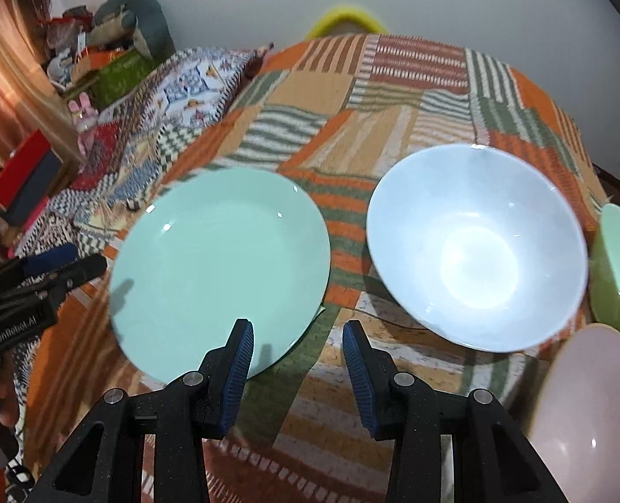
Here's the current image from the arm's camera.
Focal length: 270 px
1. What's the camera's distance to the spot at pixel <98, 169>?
Around 528 millimetres.
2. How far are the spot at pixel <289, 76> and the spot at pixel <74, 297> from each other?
Around 487 millimetres.
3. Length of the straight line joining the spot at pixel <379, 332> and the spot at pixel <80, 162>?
Close to 962 millimetres.
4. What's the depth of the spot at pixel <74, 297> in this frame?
It's 213 millimetres away.
